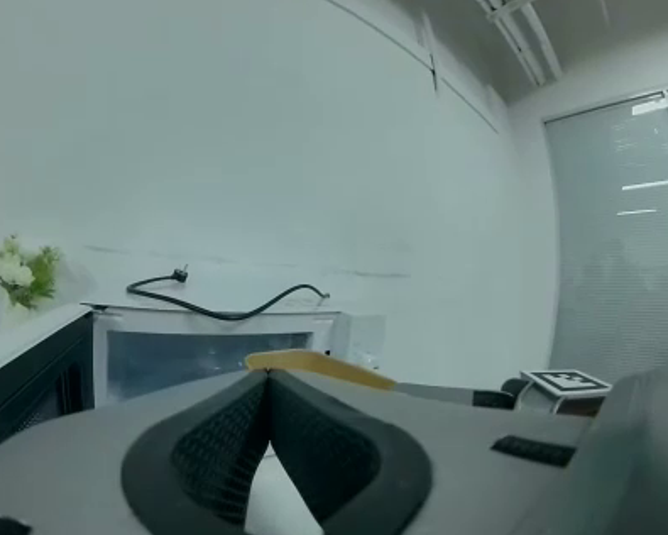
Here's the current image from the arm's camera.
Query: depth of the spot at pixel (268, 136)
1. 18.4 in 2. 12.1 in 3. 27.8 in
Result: 3
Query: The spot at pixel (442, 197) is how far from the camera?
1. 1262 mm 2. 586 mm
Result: 1
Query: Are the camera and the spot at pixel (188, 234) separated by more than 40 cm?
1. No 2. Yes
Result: 2
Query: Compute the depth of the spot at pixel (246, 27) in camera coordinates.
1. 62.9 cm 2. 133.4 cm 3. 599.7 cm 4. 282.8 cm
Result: 1
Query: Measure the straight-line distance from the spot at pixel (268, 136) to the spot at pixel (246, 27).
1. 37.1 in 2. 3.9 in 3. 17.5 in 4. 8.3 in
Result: 3
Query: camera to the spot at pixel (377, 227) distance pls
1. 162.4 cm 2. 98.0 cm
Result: 2
